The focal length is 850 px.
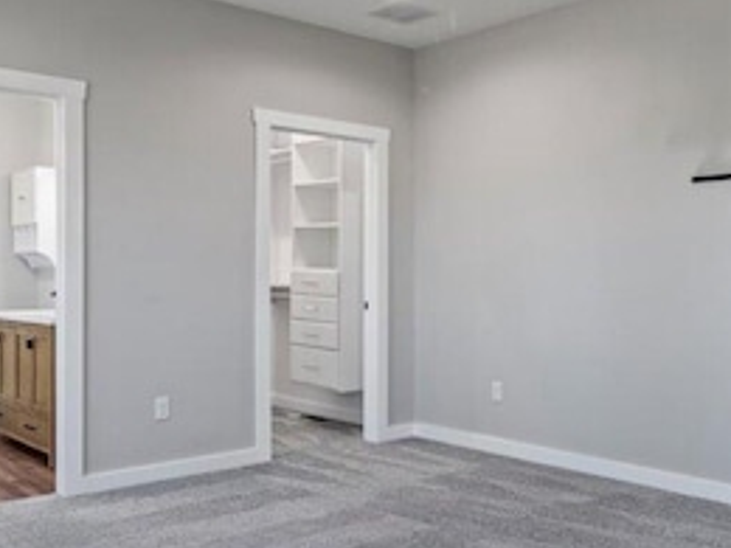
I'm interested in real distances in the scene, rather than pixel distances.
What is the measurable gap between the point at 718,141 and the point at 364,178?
2783 mm

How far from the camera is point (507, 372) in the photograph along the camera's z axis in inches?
212

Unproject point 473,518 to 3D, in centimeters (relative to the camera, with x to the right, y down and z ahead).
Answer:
(52, 116, 397)

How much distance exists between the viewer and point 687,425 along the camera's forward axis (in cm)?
431

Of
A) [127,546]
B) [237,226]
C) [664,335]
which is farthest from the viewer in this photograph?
[237,226]

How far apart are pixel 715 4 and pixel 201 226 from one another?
3088 millimetres

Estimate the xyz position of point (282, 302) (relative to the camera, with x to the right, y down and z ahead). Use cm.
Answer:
(-69, 26, 763)

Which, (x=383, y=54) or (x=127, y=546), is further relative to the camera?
(x=383, y=54)

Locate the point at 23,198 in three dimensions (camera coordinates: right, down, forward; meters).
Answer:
(-2.69, -0.60, 7.34)

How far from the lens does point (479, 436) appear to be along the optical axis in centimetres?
557

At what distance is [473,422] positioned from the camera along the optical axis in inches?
221

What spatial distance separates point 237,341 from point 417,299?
1.42 metres

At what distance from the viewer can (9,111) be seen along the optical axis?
7648mm

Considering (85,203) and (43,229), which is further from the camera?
(43,229)

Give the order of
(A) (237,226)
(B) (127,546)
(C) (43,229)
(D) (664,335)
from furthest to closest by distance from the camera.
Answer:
1. (C) (43,229)
2. (A) (237,226)
3. (D) (664,335)
4. (B) (127,546)

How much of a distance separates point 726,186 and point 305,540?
2687 millimetres

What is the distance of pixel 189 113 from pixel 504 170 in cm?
194

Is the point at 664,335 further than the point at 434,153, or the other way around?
the point at 434,153

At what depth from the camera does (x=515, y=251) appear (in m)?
5.36

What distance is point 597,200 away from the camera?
4865mm

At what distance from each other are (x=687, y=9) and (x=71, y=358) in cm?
372

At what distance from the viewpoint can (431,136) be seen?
599cm

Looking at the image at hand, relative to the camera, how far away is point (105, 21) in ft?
15.9
